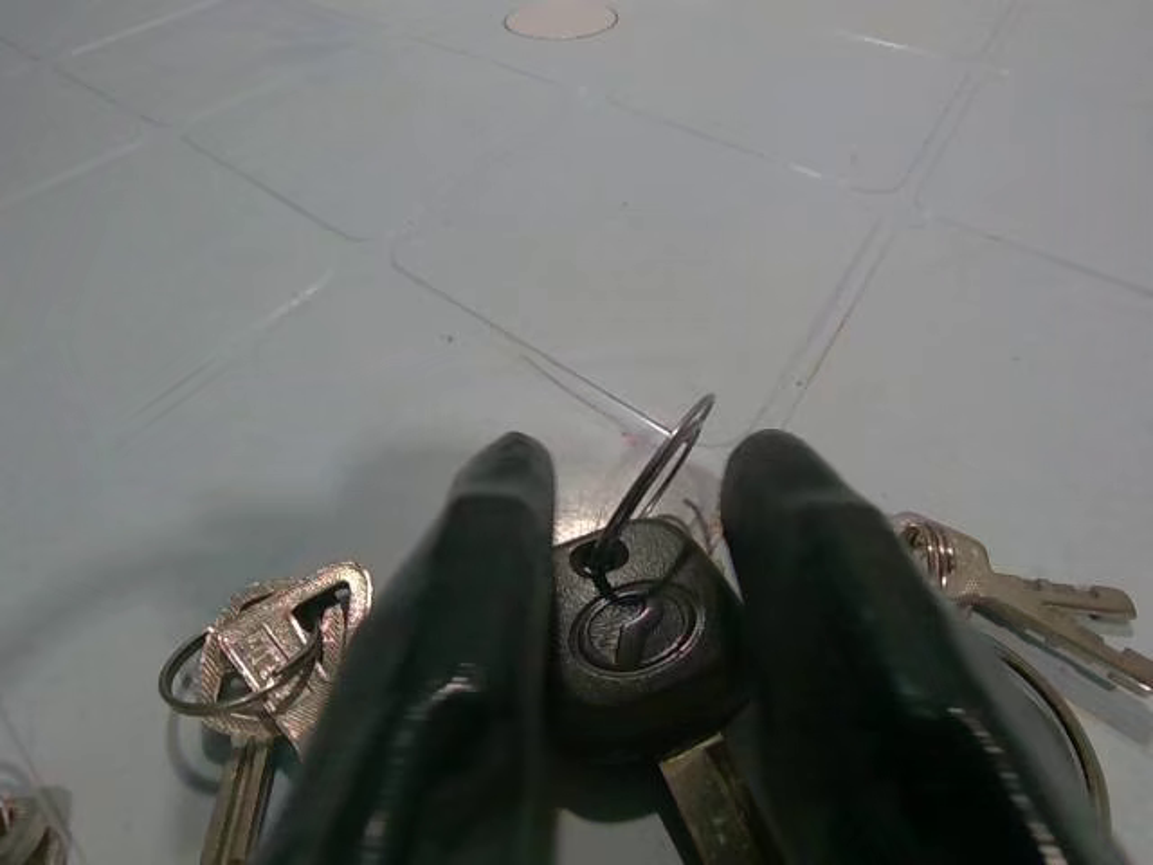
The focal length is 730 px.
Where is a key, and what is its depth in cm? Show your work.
Position in the image: (645, 683)
Endpoints: (552, 714), (746, 685)
Apparent span = √((746 - 552)² + (714 - 685)²) = 196 px
True span ≈ 2.4 cm
Depth = focal length × true span / apparent span = 730 × 2.4 / 196 = 8.9 cm
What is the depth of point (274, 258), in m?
0.176
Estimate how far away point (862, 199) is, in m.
0.188
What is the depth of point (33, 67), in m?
0.275
